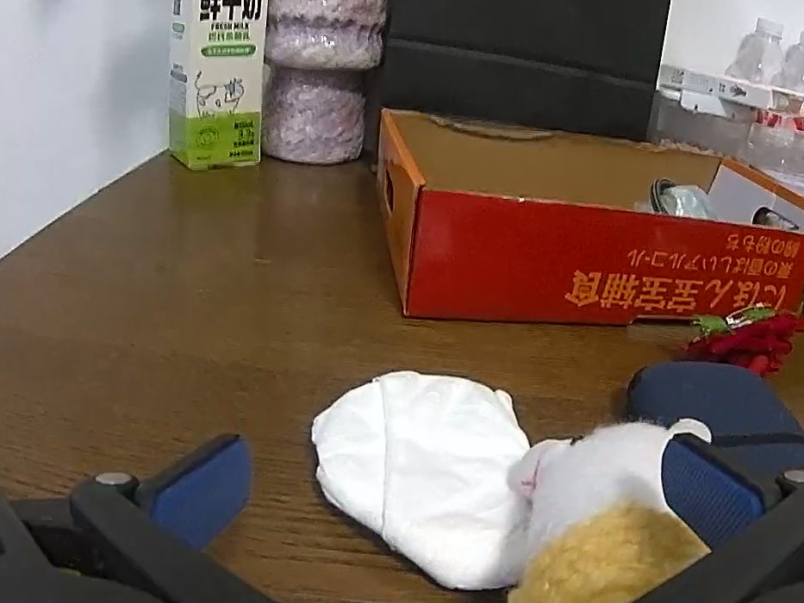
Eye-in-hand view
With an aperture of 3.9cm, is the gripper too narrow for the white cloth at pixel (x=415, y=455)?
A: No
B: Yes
B
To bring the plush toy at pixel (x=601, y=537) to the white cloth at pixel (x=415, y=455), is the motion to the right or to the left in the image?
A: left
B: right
A
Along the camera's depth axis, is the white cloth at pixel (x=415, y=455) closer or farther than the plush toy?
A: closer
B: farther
B
